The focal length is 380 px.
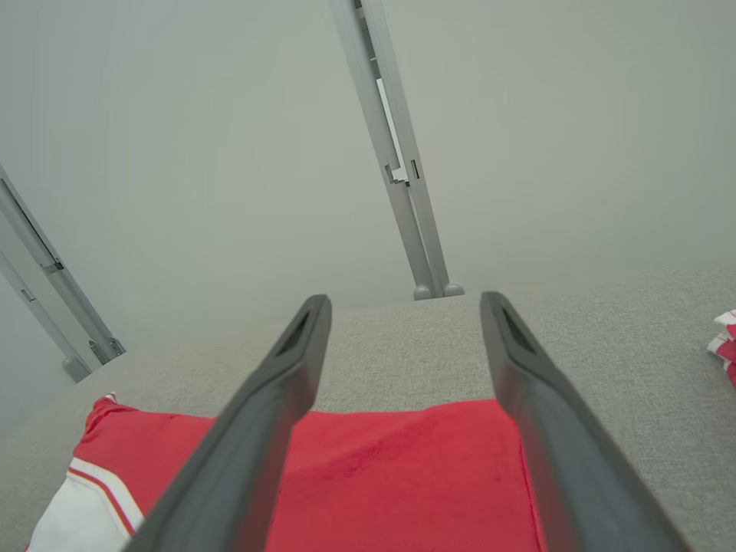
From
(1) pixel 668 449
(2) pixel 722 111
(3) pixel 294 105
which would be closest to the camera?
(1) pixel 668 449

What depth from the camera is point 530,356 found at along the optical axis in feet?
0.27

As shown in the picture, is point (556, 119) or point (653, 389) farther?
point (556, 119)

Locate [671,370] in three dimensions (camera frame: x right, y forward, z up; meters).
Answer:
(0.225, 0.262, -0.070)

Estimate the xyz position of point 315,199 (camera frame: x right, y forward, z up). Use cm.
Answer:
(-10.8, 79.5, 15.9)

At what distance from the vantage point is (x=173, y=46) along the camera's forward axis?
28.91 inches

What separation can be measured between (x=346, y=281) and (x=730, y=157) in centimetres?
72.8

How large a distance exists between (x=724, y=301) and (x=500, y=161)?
0.41 meters

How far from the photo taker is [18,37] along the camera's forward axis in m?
0.82

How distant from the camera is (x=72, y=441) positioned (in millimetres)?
446

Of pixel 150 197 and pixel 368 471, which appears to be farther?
pixel 150 197

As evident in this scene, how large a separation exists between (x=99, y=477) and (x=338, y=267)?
0.59m

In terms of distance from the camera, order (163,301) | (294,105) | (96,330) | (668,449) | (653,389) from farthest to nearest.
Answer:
(96,330), (163,301), (294,105), (653,389), (668,449)

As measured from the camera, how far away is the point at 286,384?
82 mm

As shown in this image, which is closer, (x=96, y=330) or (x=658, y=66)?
(x=658, y=66)

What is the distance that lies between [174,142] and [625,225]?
36.01 inches

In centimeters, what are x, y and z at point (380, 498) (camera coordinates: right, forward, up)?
(0.8, 23.6, -14.0)

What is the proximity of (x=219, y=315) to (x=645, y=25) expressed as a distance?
3.488 feet

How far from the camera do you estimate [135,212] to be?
950 mm

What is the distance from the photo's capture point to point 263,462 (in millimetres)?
68

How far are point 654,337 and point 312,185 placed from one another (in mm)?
646

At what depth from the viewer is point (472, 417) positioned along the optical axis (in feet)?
0.84

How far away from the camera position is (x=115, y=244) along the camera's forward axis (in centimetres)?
101.9
